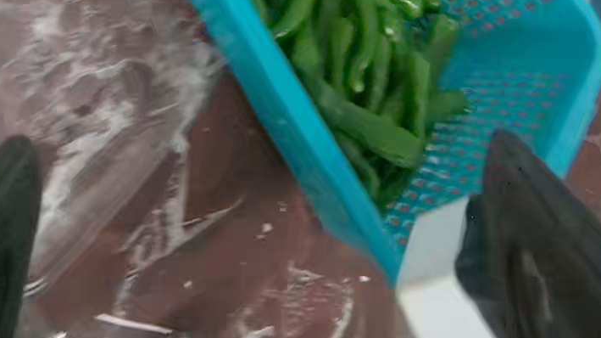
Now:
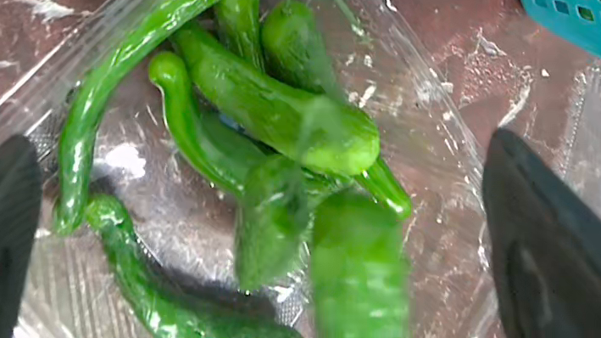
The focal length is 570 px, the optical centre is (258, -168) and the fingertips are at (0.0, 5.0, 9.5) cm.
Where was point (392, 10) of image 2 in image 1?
[197, 285]
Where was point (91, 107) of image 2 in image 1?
out of view
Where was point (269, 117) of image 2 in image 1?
out of view
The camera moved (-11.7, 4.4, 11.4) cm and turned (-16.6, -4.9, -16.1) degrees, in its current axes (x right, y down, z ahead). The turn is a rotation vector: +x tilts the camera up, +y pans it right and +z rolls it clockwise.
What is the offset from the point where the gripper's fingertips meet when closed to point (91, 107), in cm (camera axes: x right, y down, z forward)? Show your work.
Same point in image 1: out of view, so can't triangulate
Estimated depth: about 19.1 cm
Right of the camera: about -5.6 cm
Down from the camera: about 8.6 cm
From the fingertips = (right, down, depth) - fingertips = (-5.6, 8.6, 19.1) - (0.0, 5.0, 9.5) = (-5.6, 3.6, 9.6) cm
Between the fingers? no
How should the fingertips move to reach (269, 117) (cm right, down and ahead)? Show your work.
Same point in image 1: out of view, so can't triangulate
Estimated depth: about 19.4 cm
Right of the camera: about 0.4 cm
Down from the camera: about 9.1 cm
From the fingertips = (right, down, depth) - fingertips = (0.4, 9.1, 19.4) - (0.0, 5.0, 9.5) = (0.4, 4.1, 9.9) cm
Between the fingers? no
